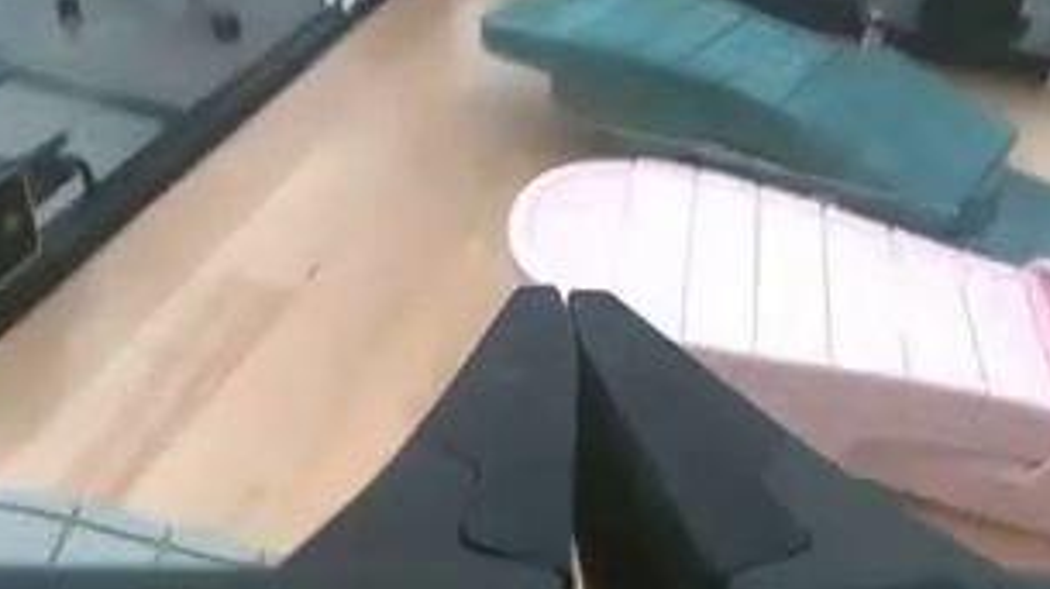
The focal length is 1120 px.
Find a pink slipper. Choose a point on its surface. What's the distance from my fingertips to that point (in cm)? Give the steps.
Where the fingertips would meet: pixel (561, 378), depth ≈ 10.9 cm
Pink slipper: pixel (989, 380), depth ≈ 35.8 cm
Ahead = object depth − fingertip depth = 35.8 − 10.9 = 24.9 cm
Right of the fingertips ≈ 16.3 cm
Down from the fingertips ≈ 4.3 cm
Distance = √(ahead² + right² + down²) = √(24.9² + 16.3² + 4.3²) = 30.1 cm
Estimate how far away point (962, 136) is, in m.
0.50
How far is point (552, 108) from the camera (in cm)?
61.1
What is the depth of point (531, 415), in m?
0.08
